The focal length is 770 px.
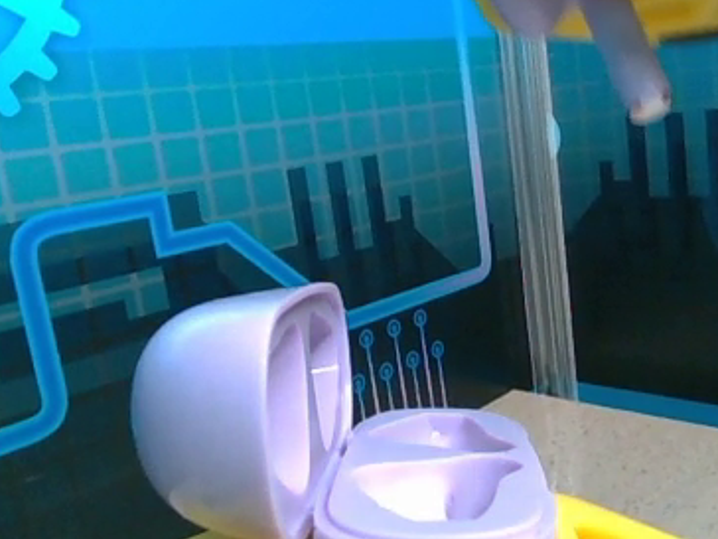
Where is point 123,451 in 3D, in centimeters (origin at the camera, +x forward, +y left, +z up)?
(58.9, 17.4, -13.5)

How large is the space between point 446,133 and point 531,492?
757 millimetres

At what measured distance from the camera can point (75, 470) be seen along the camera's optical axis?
1.860ft

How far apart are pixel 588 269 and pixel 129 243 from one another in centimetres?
51.2

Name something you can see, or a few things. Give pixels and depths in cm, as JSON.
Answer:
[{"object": "purple earbud", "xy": [634, 62], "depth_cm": 8.9}]

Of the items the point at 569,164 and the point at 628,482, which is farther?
the point at 569,164

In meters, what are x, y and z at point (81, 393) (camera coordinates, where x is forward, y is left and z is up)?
(0.568, 0.197, -0.088)

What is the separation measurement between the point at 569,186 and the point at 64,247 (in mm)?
540

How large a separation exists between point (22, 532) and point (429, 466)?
0.552 m

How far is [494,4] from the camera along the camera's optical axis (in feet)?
0.327

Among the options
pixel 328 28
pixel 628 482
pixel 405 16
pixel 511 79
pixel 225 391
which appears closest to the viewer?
pixel 225 391

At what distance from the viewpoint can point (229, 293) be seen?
64.4cm

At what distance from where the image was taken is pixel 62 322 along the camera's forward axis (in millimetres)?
558

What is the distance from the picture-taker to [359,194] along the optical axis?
728mm

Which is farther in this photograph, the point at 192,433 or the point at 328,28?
the point at 328,28

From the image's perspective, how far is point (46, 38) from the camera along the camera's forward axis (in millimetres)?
544

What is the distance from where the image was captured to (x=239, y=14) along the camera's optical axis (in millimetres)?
639

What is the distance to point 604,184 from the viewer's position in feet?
2.688
